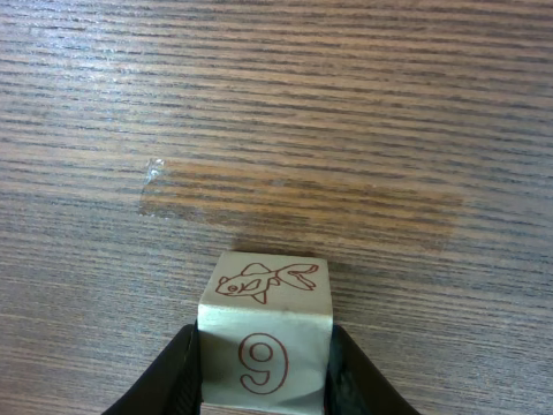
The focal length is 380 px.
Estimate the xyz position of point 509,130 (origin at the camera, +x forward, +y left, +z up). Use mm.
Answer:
(100, -61, 20)

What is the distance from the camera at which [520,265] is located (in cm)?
10.8

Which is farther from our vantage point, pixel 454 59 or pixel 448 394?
pixel 448 394

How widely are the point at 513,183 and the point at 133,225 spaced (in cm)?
11.1

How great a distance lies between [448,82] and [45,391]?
16.9cm

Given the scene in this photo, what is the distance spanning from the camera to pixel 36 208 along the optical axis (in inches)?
4.60

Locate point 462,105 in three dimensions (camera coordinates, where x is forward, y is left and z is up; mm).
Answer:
(99, -49, 27)

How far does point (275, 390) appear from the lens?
3.44 inches

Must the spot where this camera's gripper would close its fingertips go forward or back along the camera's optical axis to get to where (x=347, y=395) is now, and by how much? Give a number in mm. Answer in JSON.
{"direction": "back", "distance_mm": 23}

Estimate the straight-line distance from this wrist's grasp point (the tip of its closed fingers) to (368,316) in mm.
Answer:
38

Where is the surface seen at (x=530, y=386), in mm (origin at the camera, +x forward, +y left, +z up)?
(118, -79, -56)

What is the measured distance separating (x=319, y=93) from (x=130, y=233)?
0.233ft

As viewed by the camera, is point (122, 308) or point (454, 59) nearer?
point (454, 59)

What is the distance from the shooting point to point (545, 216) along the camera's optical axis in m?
0.104

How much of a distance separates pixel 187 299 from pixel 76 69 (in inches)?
3.01

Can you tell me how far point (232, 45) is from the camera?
0.100 m

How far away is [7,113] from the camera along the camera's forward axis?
0.110 meters

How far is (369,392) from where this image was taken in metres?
0.062

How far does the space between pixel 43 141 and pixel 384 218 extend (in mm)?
105

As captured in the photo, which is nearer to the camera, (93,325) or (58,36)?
(58,36)

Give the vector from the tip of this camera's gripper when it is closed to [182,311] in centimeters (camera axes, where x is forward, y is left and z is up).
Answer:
(2.7, 2.8, 0.0)

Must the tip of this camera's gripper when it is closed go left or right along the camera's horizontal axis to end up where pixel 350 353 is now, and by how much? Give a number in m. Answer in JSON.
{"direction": "right", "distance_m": 0.018}

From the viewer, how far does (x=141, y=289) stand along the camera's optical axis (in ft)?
0.396

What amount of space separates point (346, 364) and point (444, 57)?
0.079 m

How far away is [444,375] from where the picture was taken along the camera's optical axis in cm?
11.9
